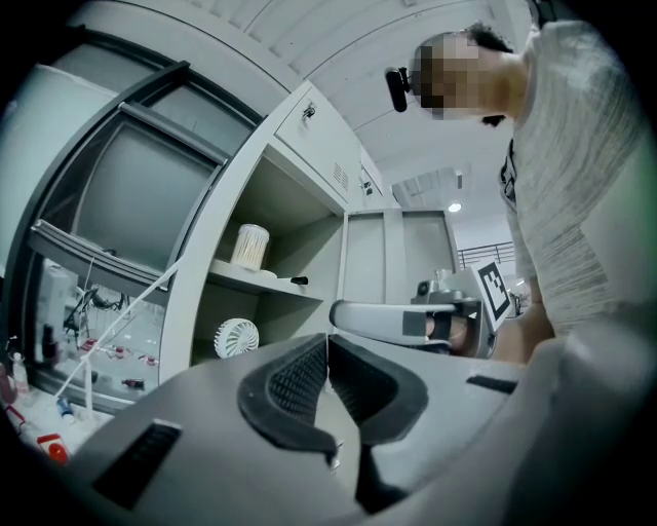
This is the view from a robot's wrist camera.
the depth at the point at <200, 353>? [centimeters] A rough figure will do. About 30 centimeters from the camera.
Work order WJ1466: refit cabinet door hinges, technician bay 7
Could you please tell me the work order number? WJ1466
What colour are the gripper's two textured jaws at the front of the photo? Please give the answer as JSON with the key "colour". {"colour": "black"}
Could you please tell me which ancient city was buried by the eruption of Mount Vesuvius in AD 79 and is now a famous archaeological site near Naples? The city was Pompeii.
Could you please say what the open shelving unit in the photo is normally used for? It is normally used for storing and displaying items.
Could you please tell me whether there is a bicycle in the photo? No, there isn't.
